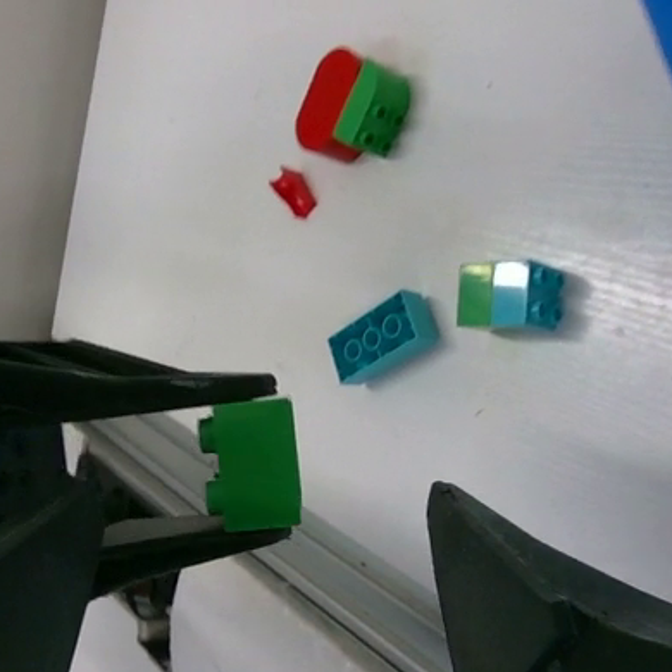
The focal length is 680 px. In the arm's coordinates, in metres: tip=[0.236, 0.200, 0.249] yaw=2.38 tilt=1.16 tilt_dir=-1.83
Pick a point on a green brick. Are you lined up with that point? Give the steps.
Green brick: pixel (252, 491)
Where the gripper would land if lowered vertically: (660, 475)
Offset right in the image ≈ -0.016 m
Offset up in the image ≈ 0.000 m
Image right, in the arm's axes = (cos(yaw), sin(yaw)) = (cos(2.38), sin(2.38)) = (-0.724, 0.690)
Image up, in the arm's axes = (-sin(yaw), cos(yaw)) = (-0.690, -0.724)
Move = offset right · image right + offset up · image up = -0.016 · (-0.724, 0.690) + 0.000 · (-0.690, -0.724) = (0.012, -0.011) m
Goal = tip + move = (0.236, 0.200) + (0.012, -0.011) = (0.248, 0.189) m
Length of the move = √(0.012² + (-0.011)²) = 0.016 m
Lined up (within 0.02 m)? 0.016 < 0.02, so yes
